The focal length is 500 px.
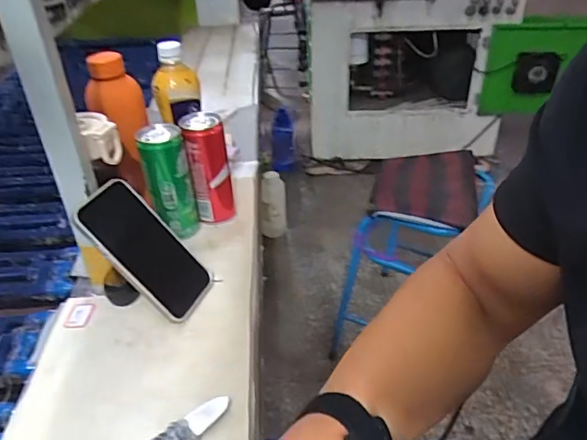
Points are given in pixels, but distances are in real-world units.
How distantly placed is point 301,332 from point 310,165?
879mm

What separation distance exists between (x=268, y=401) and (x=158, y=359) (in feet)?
2.749

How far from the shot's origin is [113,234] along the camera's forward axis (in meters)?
0.534

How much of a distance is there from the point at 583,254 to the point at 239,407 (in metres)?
0.320

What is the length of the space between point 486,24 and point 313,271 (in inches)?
42.81

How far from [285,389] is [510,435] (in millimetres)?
553

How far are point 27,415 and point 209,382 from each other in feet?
0.547

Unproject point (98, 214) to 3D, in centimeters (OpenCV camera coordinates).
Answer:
(-20.5, -0.6, 53.1)

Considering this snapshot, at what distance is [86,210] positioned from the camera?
1.717 feet

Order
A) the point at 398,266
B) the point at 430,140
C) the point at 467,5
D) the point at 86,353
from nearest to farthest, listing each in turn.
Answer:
the point at 86,353
the point at 398,266
the point at 467,5
the point at 430,140

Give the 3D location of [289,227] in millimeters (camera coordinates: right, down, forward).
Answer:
(-15, 26, 1826)

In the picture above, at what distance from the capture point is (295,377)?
1358mm

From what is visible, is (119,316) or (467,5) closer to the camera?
(119,316)

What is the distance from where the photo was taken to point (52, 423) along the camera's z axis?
17.73 inches

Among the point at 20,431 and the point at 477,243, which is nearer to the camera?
the point at 477,243

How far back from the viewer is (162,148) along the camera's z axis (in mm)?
593

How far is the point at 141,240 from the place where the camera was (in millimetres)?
555

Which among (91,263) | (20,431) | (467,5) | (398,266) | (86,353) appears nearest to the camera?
(20,431)

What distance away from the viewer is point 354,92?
2.057 metres

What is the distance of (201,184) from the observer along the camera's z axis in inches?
25.84

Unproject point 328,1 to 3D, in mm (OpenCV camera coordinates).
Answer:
(125, -781, 1808)

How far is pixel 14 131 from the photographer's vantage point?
3.749 feet

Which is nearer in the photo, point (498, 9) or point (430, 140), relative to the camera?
point (498, 9)
